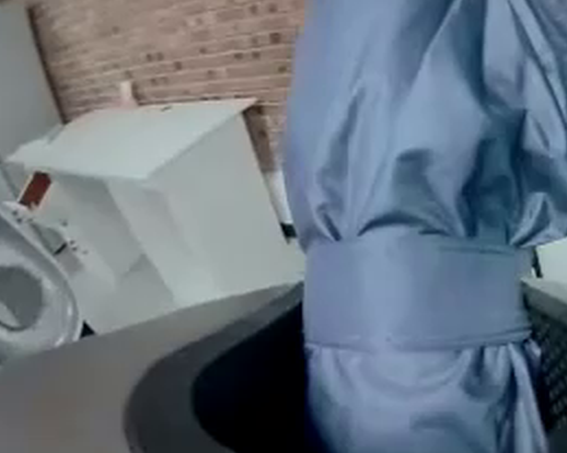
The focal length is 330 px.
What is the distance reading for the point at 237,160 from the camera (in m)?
1.303

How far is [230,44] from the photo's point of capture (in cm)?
124.4

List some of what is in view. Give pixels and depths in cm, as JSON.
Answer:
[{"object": "umbrella", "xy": [445, 160], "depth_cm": 8.1}]

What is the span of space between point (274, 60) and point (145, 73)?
0.732 meters

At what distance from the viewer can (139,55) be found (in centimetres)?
149.5

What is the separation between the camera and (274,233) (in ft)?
5.200

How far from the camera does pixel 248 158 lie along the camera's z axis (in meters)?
1.366

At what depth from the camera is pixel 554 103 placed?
0.226ft

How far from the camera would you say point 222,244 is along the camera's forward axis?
4.195 feet

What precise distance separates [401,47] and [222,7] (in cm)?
135.9

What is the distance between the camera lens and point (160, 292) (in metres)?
1.690

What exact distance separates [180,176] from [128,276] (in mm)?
1014

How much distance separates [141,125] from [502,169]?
1.516m

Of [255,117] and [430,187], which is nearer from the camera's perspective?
[430,187]

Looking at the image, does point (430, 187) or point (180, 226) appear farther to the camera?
point (180, 226)

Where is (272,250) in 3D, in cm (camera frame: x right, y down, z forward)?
(-4.9, 10.8, 157.5)

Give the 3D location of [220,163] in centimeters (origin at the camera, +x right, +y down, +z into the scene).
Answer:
(-23.1, -21.9, 122.2)
